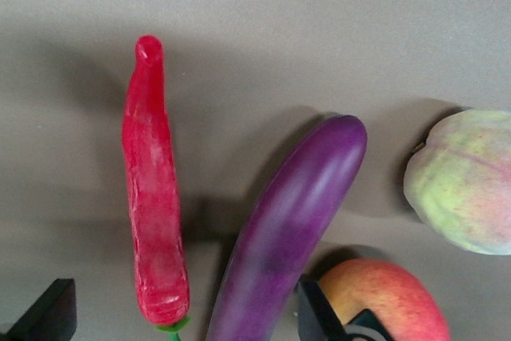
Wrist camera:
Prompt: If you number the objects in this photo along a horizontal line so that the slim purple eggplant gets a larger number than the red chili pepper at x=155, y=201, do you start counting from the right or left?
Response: left

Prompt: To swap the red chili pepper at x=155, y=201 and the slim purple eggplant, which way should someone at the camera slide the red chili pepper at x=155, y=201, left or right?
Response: right

